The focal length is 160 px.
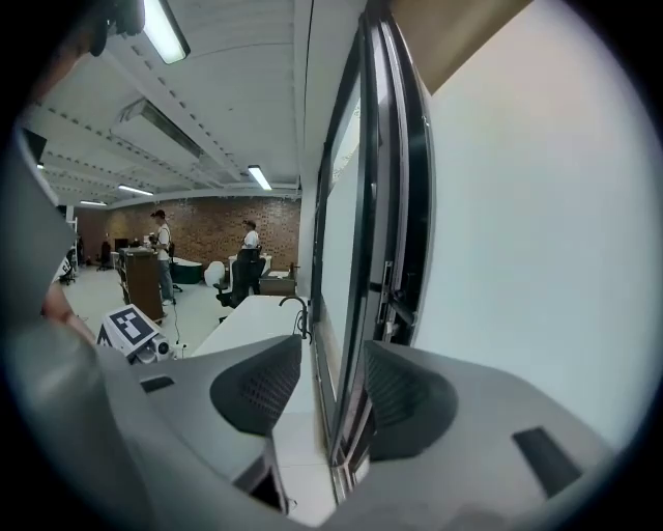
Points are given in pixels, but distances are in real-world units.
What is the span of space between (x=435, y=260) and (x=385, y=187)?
19.4cm

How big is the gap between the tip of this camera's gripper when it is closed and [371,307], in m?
0.265

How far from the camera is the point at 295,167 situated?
2.829 meters

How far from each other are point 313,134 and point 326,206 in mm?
942

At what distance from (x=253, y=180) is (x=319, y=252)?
10.009 ft

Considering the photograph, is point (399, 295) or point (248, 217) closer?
point (399, 295)

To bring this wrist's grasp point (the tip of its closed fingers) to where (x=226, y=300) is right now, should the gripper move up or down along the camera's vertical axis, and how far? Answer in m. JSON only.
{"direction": "down", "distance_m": 0.425}

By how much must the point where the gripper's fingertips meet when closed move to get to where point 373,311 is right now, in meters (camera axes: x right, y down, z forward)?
(0.101, 0.061, 0.245)

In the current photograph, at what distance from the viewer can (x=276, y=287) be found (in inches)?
76.17

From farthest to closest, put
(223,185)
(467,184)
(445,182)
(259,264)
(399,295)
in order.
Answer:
(223,185), (259,264), (399,295), (445,182), (467,184)

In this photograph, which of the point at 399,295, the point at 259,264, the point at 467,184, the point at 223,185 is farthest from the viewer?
the point at 223,185

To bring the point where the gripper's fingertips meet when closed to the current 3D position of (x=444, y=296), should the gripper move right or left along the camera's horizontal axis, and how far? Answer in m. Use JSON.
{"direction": "right", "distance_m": 0.194}

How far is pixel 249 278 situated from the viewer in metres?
1.818

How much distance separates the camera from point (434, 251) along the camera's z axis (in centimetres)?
25.6

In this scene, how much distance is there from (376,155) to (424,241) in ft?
0.726

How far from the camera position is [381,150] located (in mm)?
306

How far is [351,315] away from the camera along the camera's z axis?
1.314ft

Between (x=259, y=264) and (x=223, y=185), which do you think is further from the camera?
(x=223, y=185)

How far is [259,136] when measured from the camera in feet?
5.950

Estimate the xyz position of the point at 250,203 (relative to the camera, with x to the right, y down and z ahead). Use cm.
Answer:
(-221.7, -158.2, 369.3)

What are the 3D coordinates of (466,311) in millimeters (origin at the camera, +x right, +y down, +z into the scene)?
(192, 70, 178)

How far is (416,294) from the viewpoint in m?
0.286

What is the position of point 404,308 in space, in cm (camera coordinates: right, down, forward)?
(12.7, 8.1, 25.8)

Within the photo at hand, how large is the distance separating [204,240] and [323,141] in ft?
13.666

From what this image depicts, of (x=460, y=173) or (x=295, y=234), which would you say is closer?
(x=460, y=173)

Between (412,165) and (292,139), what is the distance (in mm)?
2434

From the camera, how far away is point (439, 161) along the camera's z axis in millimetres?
227
